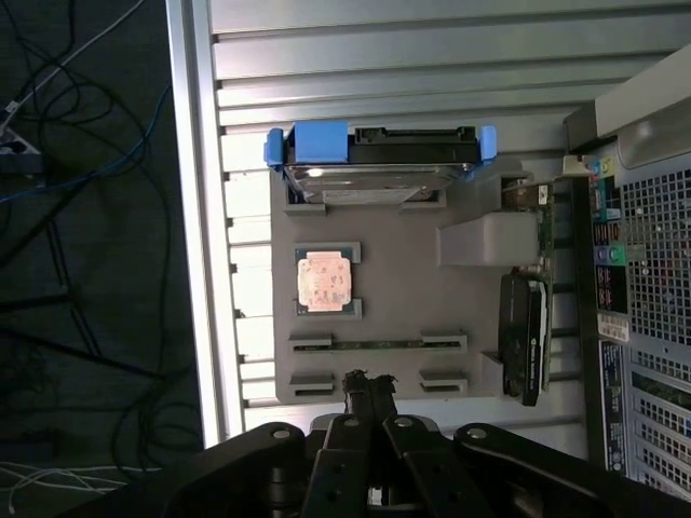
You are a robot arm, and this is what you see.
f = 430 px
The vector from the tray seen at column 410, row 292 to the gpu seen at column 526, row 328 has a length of 10.0 centimeters.
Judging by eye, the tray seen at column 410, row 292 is 36.3 centimeters from the camera.
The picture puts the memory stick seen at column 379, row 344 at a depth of 35.3 centimeters.
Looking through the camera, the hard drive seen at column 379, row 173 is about 22.3 centimeters away.
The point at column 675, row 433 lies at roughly 30.6 centimeters from the camera.
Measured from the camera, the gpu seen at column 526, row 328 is 29.4 centimeters away.
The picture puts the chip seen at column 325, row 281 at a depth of 34.9 centimeters.
